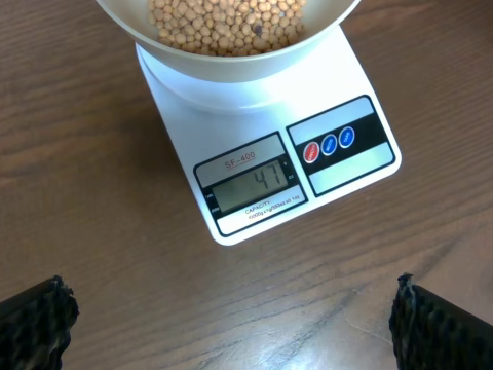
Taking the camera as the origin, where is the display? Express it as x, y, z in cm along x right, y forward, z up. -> 1.4, 24.0, 0.1
